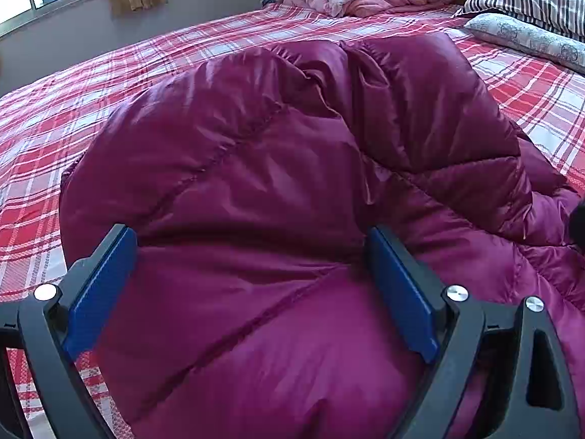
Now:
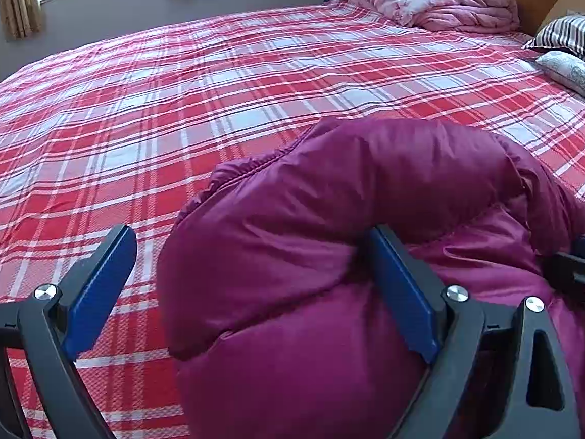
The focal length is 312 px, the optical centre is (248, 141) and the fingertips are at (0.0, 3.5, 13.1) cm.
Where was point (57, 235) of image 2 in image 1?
[29, 238]
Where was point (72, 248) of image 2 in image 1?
[42, 245]
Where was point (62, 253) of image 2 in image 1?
[34, 251]
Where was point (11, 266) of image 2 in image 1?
out of view
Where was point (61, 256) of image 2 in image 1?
[33, 254]
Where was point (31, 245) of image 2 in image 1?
[8, 250]
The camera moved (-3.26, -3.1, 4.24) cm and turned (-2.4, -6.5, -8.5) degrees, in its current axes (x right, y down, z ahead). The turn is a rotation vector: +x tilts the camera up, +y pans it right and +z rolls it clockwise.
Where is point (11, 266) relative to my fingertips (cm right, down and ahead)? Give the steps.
Match in image 1: out of view, so can't triangulate
Estimated depth: about 20.7 cm
Right of the camera: about -21.8 cm
Down from the camera: about 11.6 cm
Offset = (right, down, depth) - fingertips = (-21.8, 11.6, 20.7) - (0.0, 3.5, 13.1) = (-21.8, 8.1, 7.6) cm
Would closing now pinch that exact spot? no
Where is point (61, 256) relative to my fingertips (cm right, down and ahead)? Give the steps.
Match in image 1: (33, 254)
Lens distortion: too large to triangulate
Estimated depth: about 22.3 cm
Right of the camera: about -16.4 cm
Down from the camera: about 10.1 cm
Offset = (right, down, depth) - fingertips = (-16.4, 10.1, 22.3) - (0.0, 3.5, 13.1) = (-16.4, 6.6, 9.2) cm
Would closing now pinch that exact spot? no
